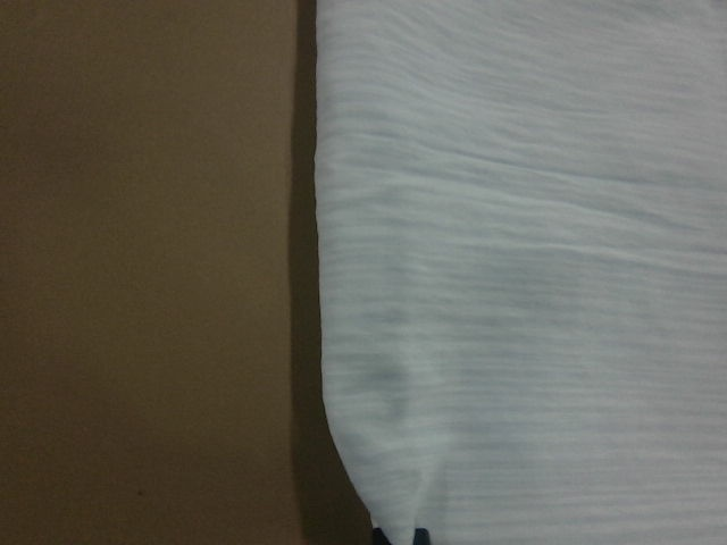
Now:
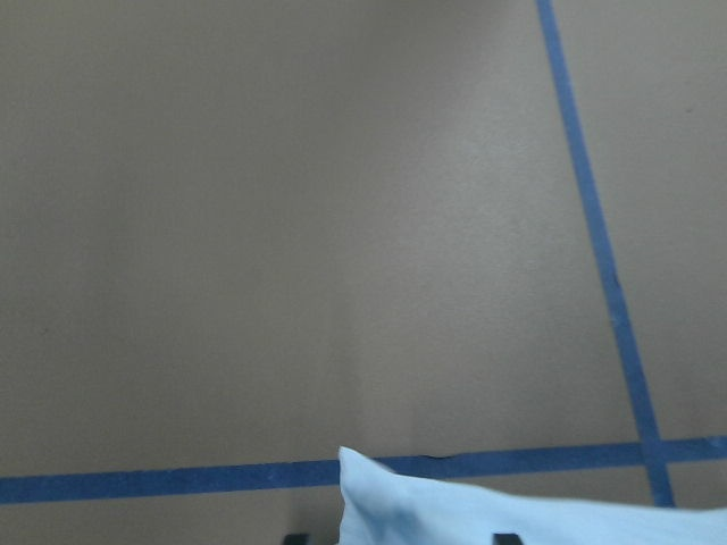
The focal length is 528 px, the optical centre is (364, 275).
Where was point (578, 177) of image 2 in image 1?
out of view
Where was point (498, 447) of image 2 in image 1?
out of view
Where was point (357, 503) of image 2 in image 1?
out of view
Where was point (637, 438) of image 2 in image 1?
out of view
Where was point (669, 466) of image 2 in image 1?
out of view
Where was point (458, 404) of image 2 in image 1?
out of view
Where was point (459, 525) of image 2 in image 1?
out of view
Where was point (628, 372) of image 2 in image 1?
out of view
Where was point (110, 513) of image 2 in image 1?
out of view
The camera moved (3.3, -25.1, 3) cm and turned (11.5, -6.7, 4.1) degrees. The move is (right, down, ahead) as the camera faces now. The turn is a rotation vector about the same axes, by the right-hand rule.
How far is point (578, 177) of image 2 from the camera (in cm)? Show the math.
In image 1: out of view, so can't triangulate
Depth ≈ 28.5 cm
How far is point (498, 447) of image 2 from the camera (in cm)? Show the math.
In image 1: out of view, so can't triangulate
Depth ≈ 22.9 cm
